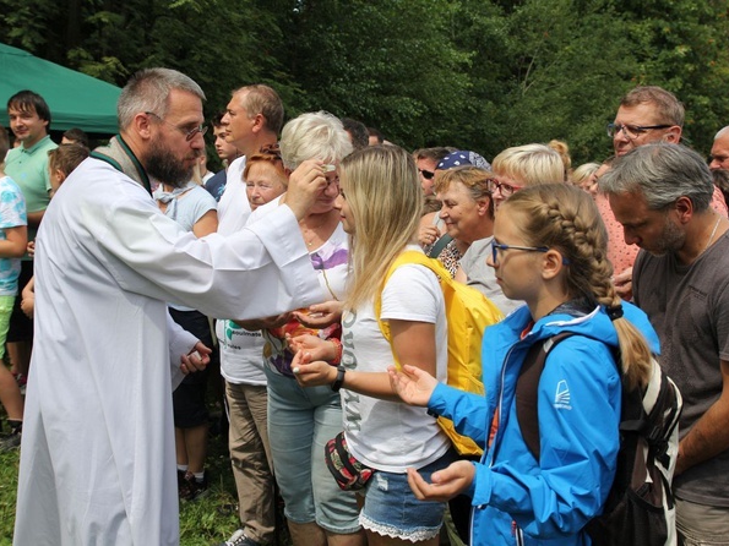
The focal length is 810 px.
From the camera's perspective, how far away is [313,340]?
308cm

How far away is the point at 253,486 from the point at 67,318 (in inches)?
82.4

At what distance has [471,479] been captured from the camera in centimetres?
208

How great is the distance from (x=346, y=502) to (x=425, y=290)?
4.24 feet

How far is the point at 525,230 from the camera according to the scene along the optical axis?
7.67 ft

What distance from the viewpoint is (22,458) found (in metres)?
2.84

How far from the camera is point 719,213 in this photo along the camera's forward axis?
2980 mm

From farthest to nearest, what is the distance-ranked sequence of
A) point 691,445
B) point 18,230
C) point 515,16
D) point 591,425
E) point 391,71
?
point 515,16, point 391,71, point 18,230, point 691,445, point 591,425

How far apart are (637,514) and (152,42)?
11696mm

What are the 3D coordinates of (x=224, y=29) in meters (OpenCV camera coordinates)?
(-2.16, -3.75, 12.54)

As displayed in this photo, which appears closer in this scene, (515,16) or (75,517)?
(75,517)

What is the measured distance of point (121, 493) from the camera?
2620 mm

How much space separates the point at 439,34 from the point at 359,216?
1757 cm

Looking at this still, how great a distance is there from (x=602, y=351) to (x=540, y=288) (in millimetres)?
284

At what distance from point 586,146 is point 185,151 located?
2096cm

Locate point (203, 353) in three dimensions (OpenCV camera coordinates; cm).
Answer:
(-65, 32, 326)

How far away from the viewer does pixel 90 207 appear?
2.71 metres

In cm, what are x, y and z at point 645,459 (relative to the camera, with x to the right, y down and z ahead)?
(76, 51, 222)

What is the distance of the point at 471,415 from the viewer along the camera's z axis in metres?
2.51

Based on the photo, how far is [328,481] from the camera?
3.61 metres

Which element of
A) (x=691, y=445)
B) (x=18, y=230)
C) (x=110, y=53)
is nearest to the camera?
(x=691, y=445)

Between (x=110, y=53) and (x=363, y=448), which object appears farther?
(x=110, y=53)
